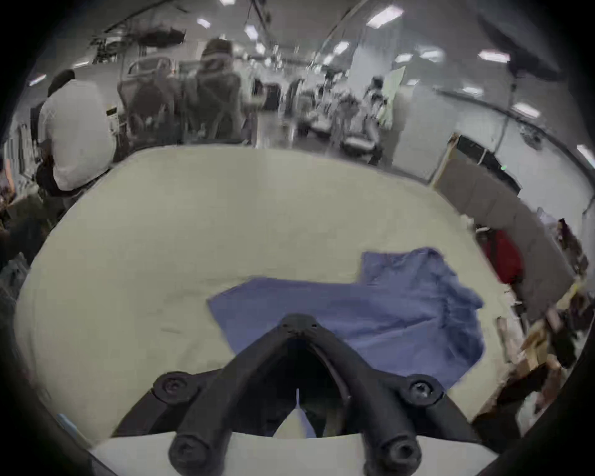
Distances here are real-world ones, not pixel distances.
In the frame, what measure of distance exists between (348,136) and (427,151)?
1.52m

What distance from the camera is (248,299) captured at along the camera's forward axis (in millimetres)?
260

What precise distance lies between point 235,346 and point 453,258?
712mm

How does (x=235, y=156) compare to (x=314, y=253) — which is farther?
(x=235, y=156)

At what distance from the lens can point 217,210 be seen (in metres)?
0.39

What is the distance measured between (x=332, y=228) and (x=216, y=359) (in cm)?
36.3

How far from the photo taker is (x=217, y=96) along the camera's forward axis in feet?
2.53

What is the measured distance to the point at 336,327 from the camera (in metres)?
0.25

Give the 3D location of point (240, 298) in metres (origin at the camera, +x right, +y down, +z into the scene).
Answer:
(-0.089, 0.094, 0.258)

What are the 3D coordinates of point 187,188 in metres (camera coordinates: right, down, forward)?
(-0.312, -0.139, 0.430)

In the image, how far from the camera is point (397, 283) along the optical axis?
341 mm

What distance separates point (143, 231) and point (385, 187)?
0.92 metres

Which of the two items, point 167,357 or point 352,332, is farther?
point 352,332

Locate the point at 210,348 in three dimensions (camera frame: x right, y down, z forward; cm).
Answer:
(-11.8, 15.0, 19.3)

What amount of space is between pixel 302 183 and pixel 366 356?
1.680 ft

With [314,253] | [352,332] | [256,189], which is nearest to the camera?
[352,332]

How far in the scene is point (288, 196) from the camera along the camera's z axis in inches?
19.59

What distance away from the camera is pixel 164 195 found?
39.4 cm

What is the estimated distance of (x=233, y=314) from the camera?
0.24 m

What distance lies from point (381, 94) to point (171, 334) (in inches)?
129.29

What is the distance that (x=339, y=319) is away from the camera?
262 millimetres

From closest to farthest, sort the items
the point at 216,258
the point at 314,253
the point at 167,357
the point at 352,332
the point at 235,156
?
the point at 167,357
the point at 352,332
the point at 216,258
the point at 314,253
the point at 235,156

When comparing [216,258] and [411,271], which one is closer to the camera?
[216,258]
